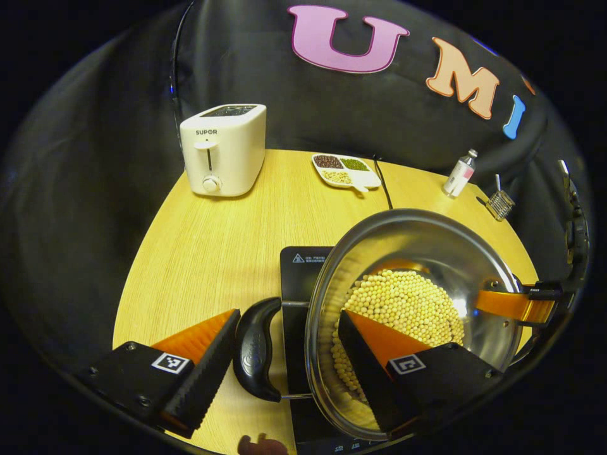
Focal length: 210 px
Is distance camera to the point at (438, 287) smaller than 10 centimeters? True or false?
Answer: False
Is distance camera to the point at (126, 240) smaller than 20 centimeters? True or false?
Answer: False
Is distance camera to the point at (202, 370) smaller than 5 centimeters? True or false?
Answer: False
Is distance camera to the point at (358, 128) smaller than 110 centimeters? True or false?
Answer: True
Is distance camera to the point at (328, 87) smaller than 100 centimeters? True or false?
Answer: True
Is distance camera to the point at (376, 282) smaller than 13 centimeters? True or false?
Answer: False
